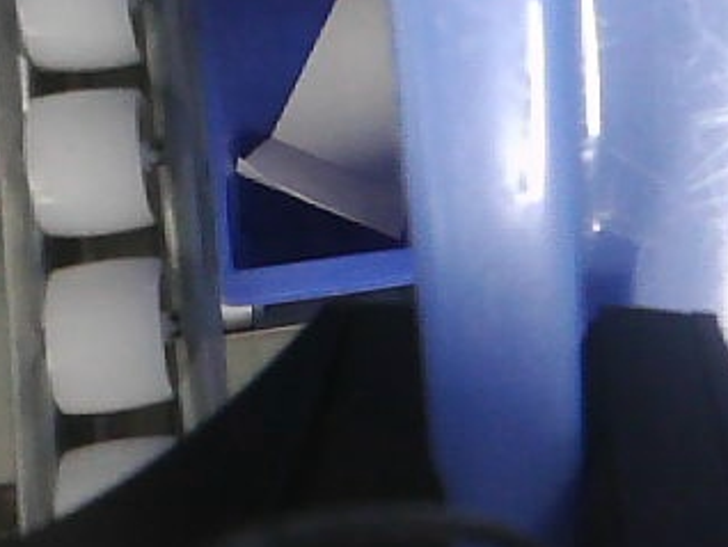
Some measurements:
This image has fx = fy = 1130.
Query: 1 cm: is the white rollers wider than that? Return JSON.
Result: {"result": true}
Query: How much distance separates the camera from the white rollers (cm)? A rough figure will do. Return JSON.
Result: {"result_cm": 24}
